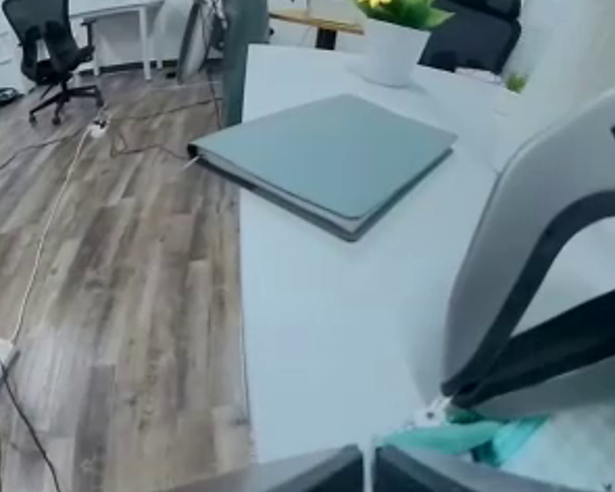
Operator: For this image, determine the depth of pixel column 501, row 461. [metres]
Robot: It's about 0.076 metres away.
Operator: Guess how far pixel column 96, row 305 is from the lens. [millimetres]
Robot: Somewhere near 1008 millimetres.
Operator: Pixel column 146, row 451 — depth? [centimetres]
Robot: Close to 68.6 centimetres.
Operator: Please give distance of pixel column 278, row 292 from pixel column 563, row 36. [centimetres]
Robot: That's roughly 30.8 centimetres.
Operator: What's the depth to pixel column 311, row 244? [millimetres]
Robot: About 175 millimetres.
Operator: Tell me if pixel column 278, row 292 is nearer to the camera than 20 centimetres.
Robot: Yes.
